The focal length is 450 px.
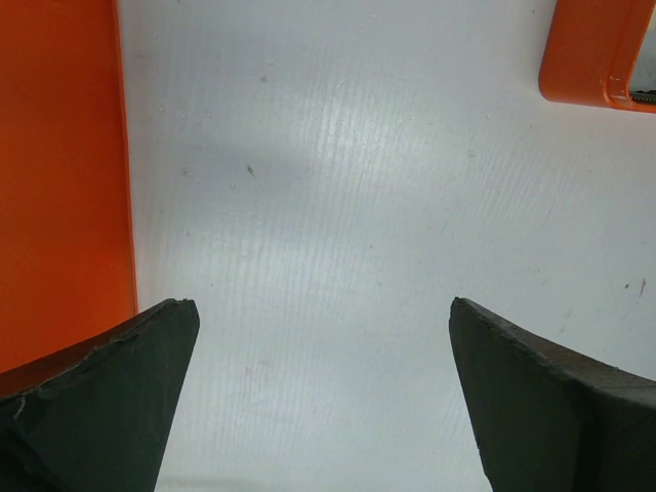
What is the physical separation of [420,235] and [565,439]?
8.16 inches

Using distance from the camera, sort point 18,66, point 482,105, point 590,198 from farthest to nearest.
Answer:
point 590,198 → point 482,105 → point 18,66

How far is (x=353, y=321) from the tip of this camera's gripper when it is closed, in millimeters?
148

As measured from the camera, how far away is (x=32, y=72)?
0.658ft

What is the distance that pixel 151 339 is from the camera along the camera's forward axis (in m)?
0.11

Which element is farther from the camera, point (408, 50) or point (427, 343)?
point (427, 343)

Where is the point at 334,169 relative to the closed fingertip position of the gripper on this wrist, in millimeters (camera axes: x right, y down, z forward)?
(7, -63, 102)

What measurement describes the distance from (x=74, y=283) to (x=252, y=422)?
0.489 ft

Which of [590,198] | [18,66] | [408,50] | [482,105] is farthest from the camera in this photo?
[590,198]

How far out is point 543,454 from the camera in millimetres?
85

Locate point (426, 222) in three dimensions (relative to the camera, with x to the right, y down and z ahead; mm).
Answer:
(61, -14, 277)

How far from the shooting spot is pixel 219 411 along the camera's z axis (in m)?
0.30

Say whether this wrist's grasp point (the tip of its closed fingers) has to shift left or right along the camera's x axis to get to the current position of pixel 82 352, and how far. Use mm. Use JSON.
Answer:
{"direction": "left", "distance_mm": 50}

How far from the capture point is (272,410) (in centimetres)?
30.5

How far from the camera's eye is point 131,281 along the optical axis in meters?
0.25

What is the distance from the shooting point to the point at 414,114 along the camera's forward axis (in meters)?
0.25

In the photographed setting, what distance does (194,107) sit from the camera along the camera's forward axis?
0.22m

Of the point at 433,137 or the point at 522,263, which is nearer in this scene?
the point at 433,137

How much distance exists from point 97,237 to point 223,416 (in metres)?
0.15

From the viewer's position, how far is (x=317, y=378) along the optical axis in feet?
1.00

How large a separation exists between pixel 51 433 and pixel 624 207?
1.151 ft

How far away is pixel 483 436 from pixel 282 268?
0.551 ft

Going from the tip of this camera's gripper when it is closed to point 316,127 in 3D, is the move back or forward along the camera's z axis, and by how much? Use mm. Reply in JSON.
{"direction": "forward", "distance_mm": 91}

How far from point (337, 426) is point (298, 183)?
185 millimetres

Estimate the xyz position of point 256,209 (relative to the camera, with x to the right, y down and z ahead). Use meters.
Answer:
(-0.040, -0.020, 0.250)

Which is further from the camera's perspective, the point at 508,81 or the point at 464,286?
the point at 464,286

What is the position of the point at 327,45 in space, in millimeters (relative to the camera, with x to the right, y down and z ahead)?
(0, -102, 226)
